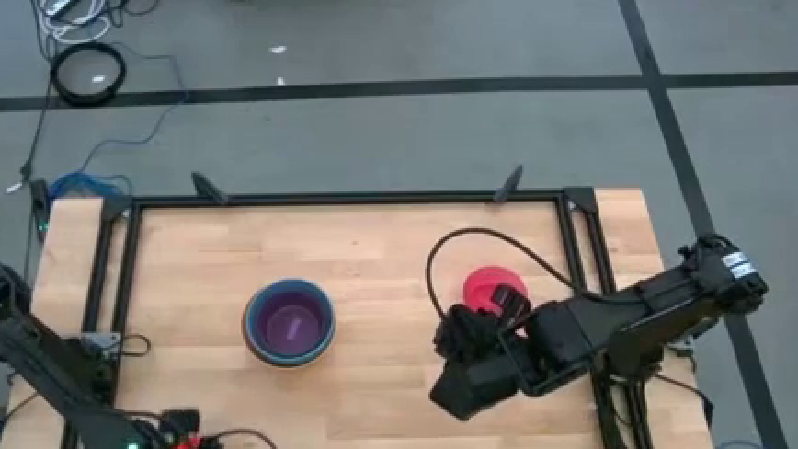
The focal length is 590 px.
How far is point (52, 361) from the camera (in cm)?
66.6
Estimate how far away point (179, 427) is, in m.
0.876
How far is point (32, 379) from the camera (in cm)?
65.8
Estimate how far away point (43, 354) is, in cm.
66.2
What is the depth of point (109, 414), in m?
0.691
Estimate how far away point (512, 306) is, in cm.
76.7
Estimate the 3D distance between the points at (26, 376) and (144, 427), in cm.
14.5
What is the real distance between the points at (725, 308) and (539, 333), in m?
0.233
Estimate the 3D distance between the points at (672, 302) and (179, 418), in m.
0.677
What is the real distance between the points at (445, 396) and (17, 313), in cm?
51.5
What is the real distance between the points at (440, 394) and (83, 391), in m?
0.430
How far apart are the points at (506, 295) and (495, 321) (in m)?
0.041
